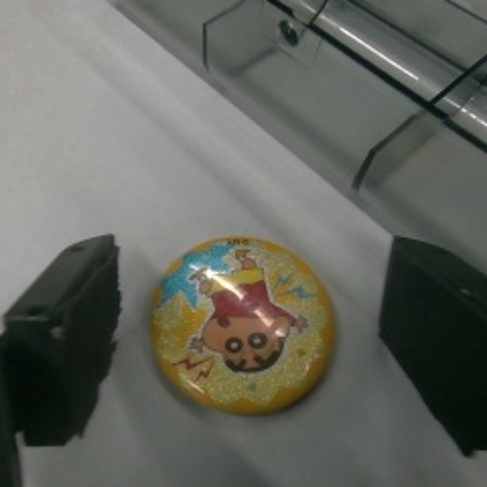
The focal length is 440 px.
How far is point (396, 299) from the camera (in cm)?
8.6
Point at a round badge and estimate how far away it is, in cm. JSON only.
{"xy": [240, 329], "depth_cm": 10.4}
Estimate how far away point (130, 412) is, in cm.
10.0
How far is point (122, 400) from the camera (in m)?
0.102
